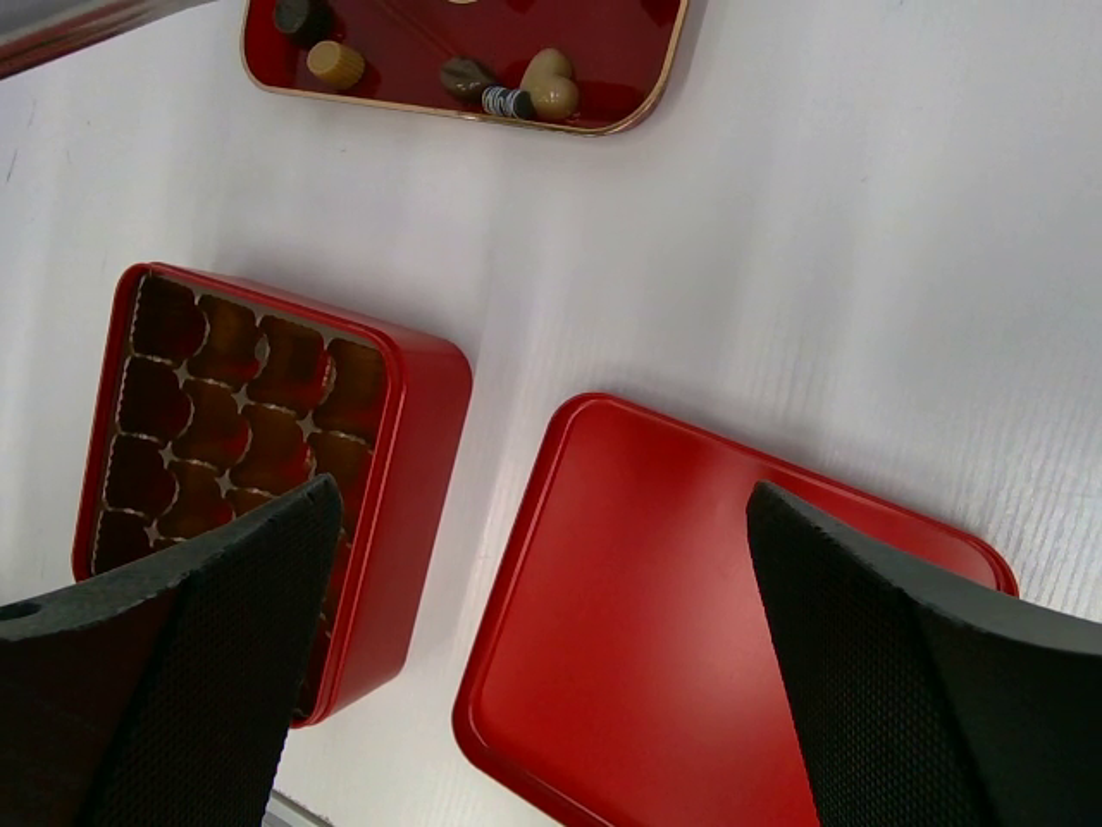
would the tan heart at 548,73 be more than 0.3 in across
Yes.
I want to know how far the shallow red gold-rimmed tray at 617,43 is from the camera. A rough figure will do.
The depth is 11 in.
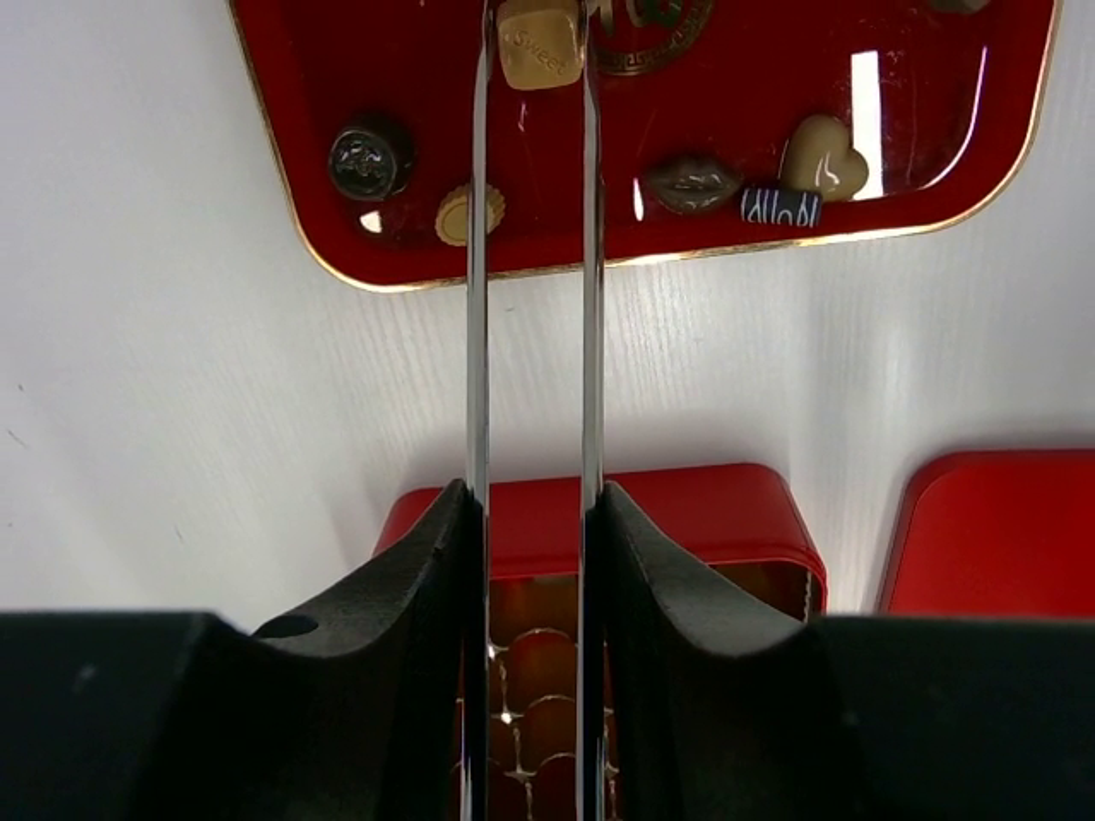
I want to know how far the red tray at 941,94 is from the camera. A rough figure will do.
The depth is 8 in.
